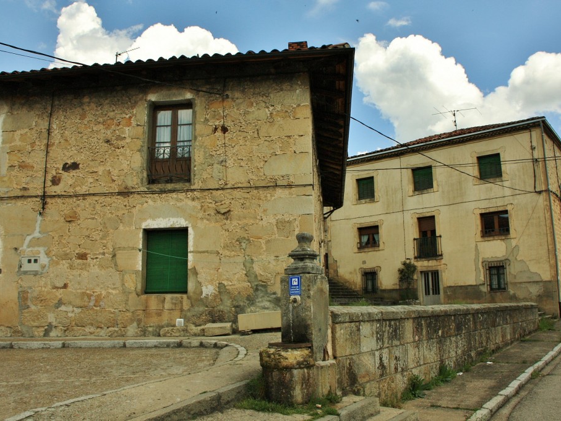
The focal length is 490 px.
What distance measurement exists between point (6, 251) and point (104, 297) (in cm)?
214

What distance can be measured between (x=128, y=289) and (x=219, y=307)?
1.64 m

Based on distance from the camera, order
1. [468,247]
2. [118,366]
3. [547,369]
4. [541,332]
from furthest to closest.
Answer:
[468,247] > [541,332] > [547,369] > [118,366]

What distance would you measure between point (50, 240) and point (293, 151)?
15.4 feet

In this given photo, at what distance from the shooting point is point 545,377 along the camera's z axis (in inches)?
301

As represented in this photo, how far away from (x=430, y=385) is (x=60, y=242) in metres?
6.68

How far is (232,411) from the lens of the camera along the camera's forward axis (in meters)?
3.75

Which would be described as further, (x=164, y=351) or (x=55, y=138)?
(x=55, y=138)

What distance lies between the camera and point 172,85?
8962 millimetres

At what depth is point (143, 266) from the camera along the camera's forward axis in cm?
861

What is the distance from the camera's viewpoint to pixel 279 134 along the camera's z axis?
8586 mm

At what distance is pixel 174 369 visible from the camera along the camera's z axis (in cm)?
525

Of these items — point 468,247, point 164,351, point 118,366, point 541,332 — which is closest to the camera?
point 118,366

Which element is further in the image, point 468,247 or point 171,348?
point 468,247

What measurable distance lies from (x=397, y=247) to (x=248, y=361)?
18194 millimetres

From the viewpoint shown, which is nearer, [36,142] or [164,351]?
[164,351]

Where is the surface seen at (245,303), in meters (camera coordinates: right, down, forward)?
(-0.59, 1.55, 8.15)

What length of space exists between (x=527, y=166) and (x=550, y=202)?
5.45ft

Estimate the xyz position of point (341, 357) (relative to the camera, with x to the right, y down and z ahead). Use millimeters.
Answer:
(594, 1426, 4718)

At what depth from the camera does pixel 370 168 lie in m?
23.6

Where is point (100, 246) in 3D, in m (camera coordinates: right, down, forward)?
(-3.21, 0.65, 8.71)

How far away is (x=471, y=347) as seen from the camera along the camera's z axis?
8.64 m

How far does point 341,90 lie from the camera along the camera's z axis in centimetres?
909
